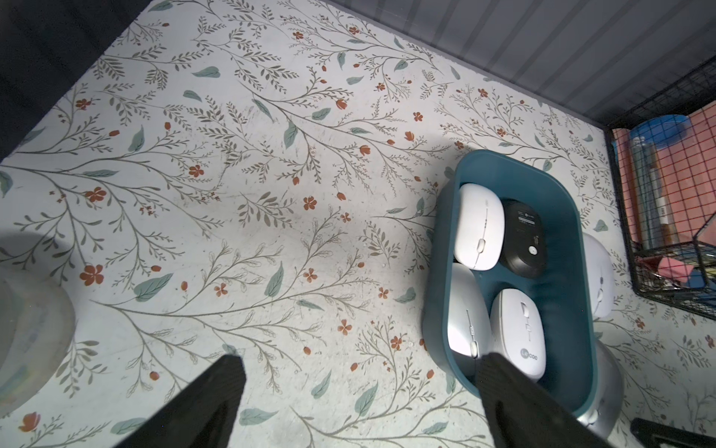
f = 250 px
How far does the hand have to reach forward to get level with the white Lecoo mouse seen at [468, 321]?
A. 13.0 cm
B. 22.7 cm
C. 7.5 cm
A.

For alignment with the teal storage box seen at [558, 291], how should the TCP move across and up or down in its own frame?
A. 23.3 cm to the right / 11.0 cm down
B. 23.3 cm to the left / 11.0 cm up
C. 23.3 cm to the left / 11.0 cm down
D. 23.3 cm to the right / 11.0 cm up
A.

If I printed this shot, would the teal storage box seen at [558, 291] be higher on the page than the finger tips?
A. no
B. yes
B.

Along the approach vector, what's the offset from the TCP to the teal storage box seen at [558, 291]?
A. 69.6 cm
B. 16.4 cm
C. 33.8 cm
B.

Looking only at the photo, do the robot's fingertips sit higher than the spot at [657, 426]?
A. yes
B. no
A.

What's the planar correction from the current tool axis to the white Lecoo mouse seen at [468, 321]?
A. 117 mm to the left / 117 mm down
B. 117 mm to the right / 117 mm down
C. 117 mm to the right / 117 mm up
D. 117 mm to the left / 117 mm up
B.

